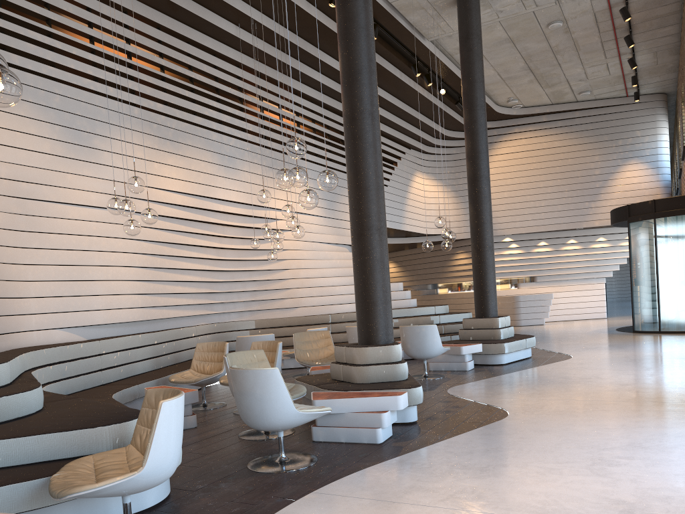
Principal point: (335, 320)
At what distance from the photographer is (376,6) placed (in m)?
9.72

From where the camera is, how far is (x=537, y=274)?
59.4ft

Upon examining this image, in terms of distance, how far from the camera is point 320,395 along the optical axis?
5211 mm

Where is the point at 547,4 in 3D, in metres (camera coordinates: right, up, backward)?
(3.65, 5.46, -10.17)

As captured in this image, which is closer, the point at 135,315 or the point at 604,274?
the point at 135,315

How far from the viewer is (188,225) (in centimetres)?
882

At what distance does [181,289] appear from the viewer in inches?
353

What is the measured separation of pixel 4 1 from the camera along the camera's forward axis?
21.2 feet

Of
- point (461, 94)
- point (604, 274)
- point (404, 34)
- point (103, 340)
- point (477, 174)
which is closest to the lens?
point (103, 340)

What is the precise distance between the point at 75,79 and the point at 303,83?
535cm

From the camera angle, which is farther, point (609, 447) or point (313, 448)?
point (313, 448)

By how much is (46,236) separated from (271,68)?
18.8 ft

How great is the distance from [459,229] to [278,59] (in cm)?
892

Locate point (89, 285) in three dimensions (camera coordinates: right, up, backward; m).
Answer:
(-2.96, 0.42, -7.08)

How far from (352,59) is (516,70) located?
926cm

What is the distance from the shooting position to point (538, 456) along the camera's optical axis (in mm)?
4142

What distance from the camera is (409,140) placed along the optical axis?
15.9 meters

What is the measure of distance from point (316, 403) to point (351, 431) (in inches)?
14.6

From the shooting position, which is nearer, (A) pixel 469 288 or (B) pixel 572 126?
(B) pixel 572 126

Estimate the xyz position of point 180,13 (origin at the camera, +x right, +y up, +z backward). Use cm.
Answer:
(-221, 439, -843)

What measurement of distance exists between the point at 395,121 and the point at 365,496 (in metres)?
12.5

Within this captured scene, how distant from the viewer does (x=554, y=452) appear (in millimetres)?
4231

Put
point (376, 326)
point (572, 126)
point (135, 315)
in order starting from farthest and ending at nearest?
point (572, 126), point (135, 315), point (376, 326)
